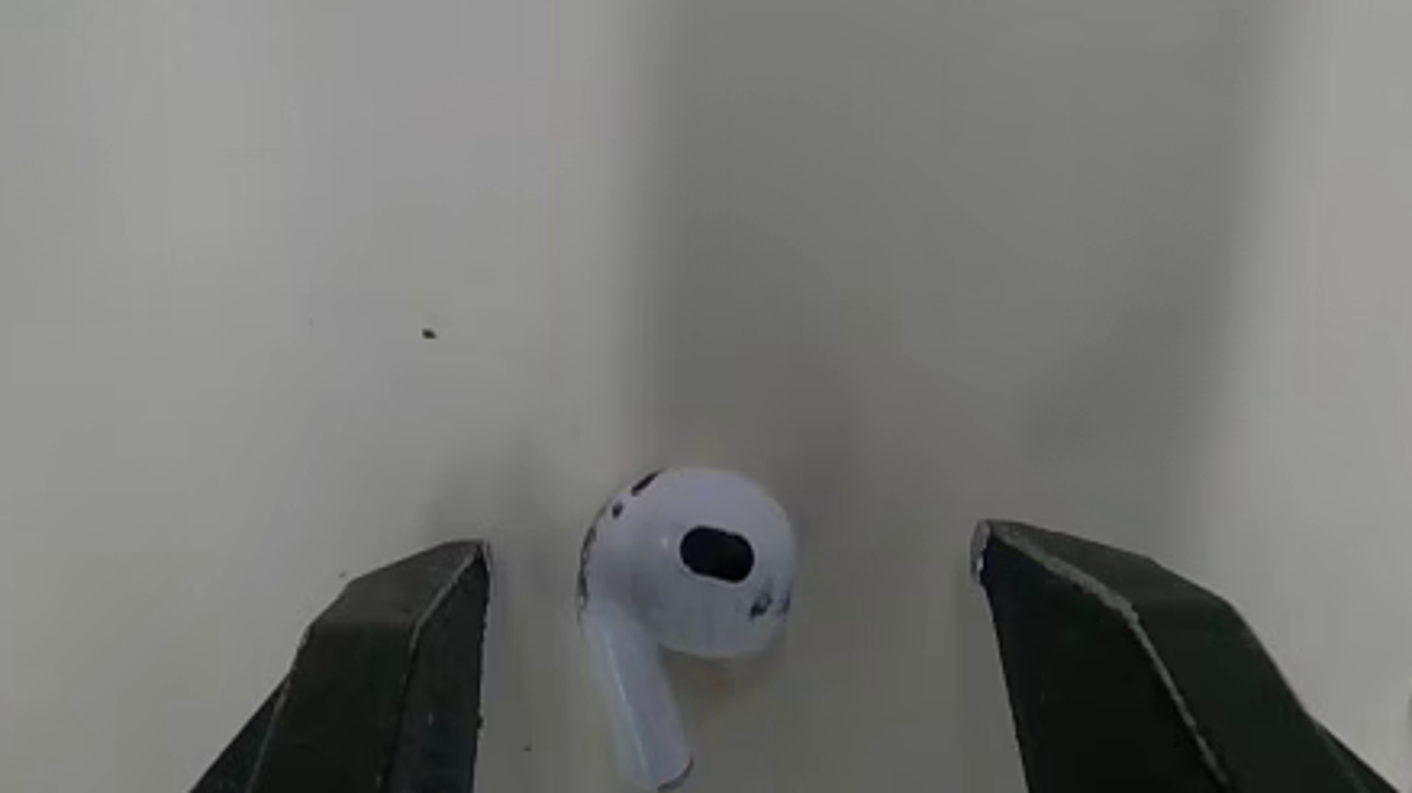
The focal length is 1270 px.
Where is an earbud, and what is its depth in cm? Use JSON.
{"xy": [691, 546], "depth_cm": 10.3}
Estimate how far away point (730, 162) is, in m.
0.098
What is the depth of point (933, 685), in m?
0.109
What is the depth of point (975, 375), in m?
0.103
